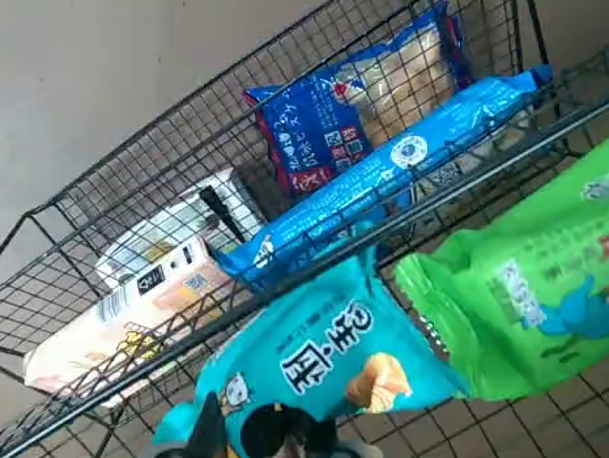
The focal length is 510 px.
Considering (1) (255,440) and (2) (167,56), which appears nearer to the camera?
(1) (255,440)

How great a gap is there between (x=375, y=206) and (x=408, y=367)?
17.1 cm

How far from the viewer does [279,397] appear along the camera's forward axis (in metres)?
0.13

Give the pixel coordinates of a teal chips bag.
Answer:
(324,355)

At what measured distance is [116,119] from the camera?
49.3 centimetres

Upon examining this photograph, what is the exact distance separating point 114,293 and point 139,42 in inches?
10.30

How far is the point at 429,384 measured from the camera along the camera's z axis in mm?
133

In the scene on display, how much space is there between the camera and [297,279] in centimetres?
14.3

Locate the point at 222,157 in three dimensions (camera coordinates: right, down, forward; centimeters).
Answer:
(-8.1, -7.0, 50.2)

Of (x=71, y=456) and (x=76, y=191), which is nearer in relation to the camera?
(x=76, y=191)

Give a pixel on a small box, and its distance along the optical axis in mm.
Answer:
[130,316], 325 mm

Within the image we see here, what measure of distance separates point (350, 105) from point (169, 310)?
22.7 cm

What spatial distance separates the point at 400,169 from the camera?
30.2cm

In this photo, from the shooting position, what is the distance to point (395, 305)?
0.435ft

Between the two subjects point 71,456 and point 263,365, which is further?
point 71,456

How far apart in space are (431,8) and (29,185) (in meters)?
0.42

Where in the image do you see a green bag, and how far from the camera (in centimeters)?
[586, 262], 12.7 centimeters

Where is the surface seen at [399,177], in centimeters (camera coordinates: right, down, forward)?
(5.6, -3.0, 30.0)

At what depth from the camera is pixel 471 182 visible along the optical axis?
0.460ft

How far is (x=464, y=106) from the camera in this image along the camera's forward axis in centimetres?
30.4
